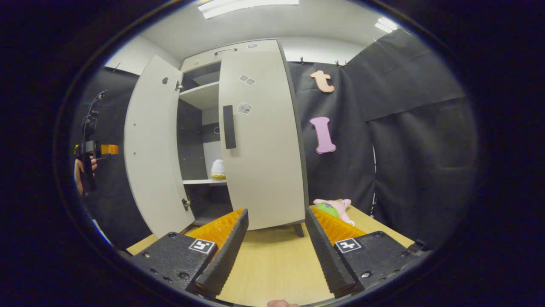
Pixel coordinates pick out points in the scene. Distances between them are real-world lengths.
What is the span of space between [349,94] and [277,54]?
857mm

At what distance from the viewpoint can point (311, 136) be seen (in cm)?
95.3

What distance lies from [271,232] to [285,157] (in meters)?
0.440

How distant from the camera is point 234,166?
408 mm

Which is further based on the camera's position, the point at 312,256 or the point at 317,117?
the point at 317,117

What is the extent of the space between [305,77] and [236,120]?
96.2 centimetres

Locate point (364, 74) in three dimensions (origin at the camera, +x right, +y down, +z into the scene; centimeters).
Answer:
(78.2, -80.2, 77.2)

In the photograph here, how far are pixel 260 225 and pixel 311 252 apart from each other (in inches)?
9.23

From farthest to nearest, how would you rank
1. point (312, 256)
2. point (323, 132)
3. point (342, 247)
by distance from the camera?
1. point (323, 132)
2. point (312, 256)
3. point (342, 247)

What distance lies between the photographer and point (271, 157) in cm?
42.4

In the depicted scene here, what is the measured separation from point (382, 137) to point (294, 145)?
33.54 inches

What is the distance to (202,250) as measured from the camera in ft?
0.185

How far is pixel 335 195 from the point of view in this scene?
0.969m

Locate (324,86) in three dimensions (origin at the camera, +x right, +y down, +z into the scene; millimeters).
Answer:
(433, -681, 964)

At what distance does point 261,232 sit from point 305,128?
811mm

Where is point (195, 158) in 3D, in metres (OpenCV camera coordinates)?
(-0.420, 0.008, 0.658)

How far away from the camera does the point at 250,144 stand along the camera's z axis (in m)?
0.412

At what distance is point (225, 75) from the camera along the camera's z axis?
1.288ft

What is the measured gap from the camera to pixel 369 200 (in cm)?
95.2

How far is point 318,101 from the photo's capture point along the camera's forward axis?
96.4cm

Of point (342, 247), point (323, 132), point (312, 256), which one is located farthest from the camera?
point (323, 132)

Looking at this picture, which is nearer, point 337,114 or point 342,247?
point 342,247

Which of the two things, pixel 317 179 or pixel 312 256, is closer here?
pixel 312 256
